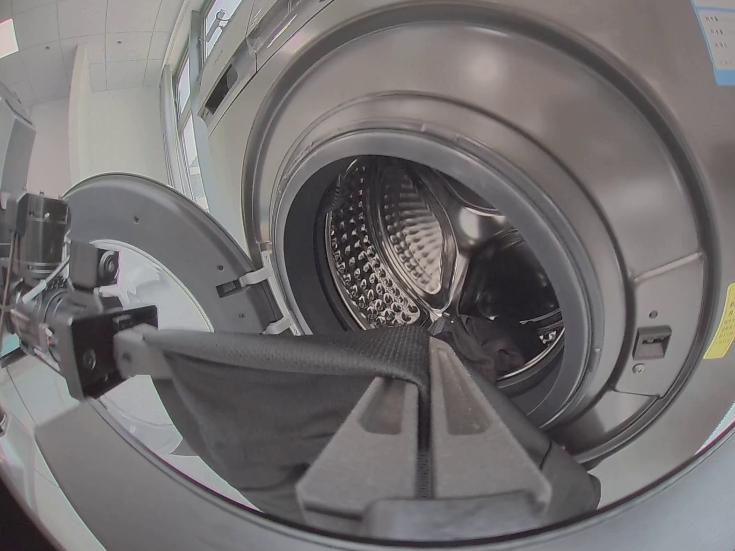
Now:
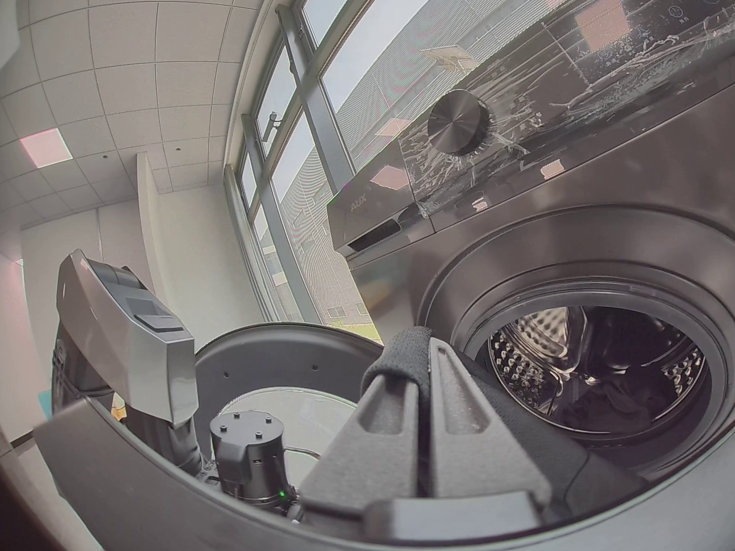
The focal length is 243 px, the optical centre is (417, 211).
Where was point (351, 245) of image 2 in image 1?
[208, 106]
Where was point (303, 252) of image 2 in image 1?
hidden
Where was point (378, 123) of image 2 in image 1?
hidden
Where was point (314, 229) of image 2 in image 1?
hidden
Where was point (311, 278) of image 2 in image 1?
hidden
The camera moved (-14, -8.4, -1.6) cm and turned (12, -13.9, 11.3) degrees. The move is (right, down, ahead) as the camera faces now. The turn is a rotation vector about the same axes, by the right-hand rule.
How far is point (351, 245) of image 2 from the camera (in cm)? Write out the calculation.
Same point in image 1: (208, 106)
Lens distortion: too large to triangulate
Depth ≈ 36.8 cm
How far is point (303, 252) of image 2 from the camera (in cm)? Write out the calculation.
Same point in image 1: hidden, so can't triangulate
Depth ≈ 219.0 cm
